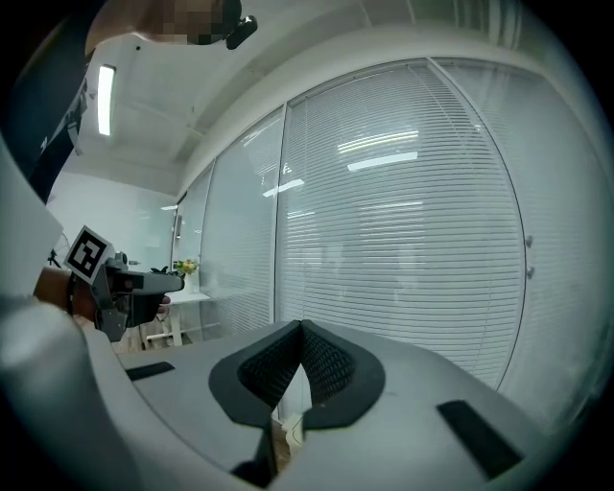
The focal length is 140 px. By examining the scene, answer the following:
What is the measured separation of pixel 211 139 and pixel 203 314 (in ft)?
6.39

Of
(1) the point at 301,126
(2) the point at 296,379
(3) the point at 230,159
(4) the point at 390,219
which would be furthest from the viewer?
(3) the point at 230,159

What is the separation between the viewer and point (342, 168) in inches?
21.68

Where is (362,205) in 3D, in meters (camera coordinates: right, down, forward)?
(0.201, -0.141, 0.501)

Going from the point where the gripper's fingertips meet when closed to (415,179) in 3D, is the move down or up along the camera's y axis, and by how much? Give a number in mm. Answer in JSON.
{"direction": "up", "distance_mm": 274}

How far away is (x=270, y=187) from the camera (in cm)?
76.0

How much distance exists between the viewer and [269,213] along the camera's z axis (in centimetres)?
74.2

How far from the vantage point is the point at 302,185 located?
0.65 meters

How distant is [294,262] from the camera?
0.64m

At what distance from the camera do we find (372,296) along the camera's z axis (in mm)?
453

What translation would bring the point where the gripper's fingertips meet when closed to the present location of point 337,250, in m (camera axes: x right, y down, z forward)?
(0.120, -0.028, 0.432)

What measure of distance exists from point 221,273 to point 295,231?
696mm

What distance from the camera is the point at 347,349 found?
60 millimetres

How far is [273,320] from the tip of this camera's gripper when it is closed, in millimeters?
656

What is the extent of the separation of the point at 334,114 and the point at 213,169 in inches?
49.45

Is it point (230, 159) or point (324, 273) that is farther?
point (230, 159)

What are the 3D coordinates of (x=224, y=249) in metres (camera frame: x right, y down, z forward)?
(-0.576, 0.040, 0.936)

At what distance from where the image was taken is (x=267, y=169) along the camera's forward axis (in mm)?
792

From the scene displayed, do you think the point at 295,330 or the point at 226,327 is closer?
the point at 295,330

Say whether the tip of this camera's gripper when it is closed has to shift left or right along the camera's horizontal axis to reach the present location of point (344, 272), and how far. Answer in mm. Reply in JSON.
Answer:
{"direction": "right", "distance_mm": 145}

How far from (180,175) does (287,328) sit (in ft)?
9.96

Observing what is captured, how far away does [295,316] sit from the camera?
606 mm

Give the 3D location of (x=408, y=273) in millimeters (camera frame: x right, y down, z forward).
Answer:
(322, 95, 403)

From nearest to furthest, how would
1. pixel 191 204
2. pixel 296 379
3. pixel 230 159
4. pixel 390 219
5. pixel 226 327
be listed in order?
1. pixel 390 219
2. pixel 296 379
3. pixel 226 327
4. pixel 230 159
5. pixel 191 204

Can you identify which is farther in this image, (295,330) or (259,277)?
(259,277)

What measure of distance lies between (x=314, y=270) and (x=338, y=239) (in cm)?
16.1

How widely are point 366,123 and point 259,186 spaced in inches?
25.68
